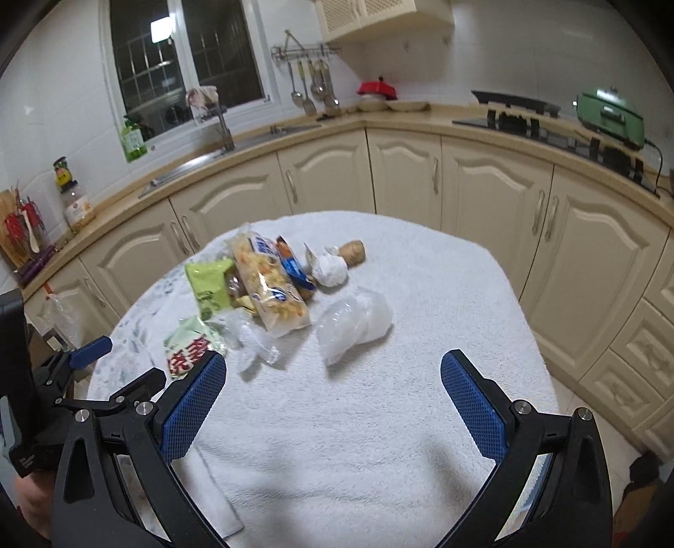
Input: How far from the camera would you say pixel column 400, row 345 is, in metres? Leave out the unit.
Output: 0.220
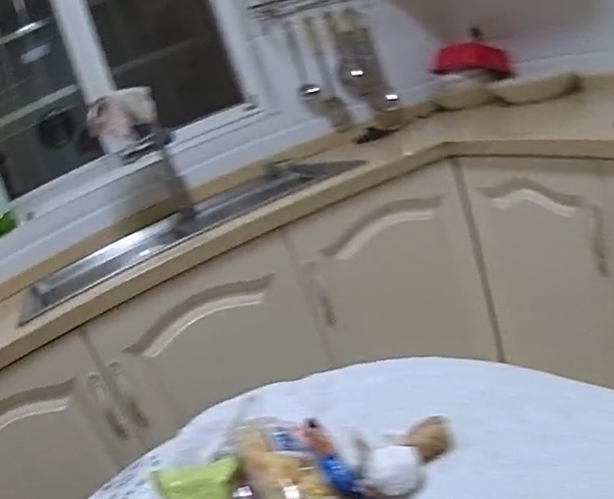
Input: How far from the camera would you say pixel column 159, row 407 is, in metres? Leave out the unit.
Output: 1.044
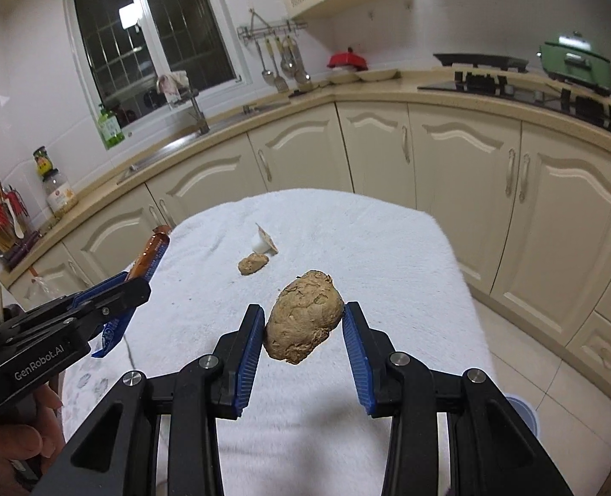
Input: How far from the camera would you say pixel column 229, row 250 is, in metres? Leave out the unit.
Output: 0.367
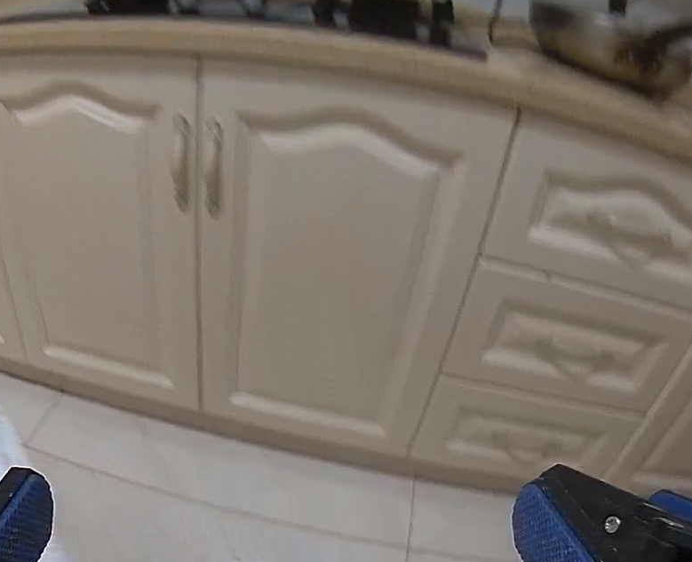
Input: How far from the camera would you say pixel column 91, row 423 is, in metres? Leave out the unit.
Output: 1.038
